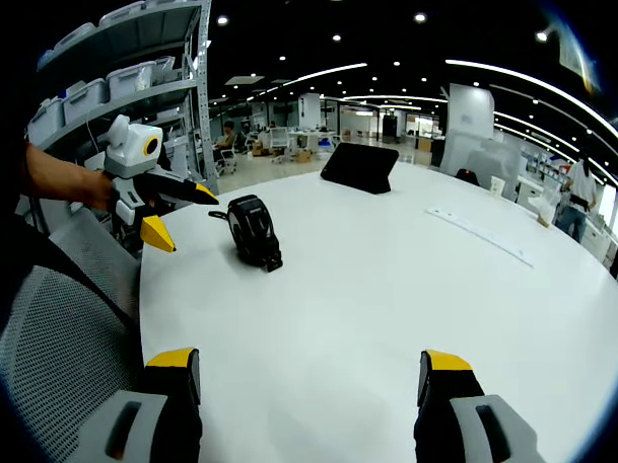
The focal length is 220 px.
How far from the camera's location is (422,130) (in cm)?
461.7

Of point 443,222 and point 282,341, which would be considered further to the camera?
point 443,222

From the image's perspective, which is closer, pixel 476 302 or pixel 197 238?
pixel 476 302

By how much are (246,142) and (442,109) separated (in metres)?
5.094

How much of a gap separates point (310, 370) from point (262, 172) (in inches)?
145.62

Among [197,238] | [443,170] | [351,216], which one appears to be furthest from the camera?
[443,170]

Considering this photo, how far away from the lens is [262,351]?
176 mm

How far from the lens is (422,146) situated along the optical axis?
15.695 feet

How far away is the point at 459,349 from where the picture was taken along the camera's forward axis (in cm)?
15.6

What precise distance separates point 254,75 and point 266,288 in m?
5.598

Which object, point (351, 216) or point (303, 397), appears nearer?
point (303, 397)

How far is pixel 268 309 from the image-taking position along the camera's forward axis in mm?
222

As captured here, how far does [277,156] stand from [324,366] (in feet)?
15.761

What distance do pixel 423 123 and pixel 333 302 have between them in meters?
6.010

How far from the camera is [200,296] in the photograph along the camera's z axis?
23.9cm

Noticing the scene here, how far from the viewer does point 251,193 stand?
586 mm

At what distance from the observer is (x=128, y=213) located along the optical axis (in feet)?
0.533

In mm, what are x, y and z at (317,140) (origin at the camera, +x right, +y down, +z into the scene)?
(176, -2027, 4460)

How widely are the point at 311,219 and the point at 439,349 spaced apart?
0.315m

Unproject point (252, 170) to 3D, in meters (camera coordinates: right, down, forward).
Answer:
(-1.043, -1.132, 3.764)

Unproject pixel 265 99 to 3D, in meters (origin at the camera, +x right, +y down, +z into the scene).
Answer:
(-1.183, -3.624, 4.997)

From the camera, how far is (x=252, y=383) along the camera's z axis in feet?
0.476

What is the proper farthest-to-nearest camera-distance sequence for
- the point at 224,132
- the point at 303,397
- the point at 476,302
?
the point at 224,132
the point at 476,302
the point at 303,397
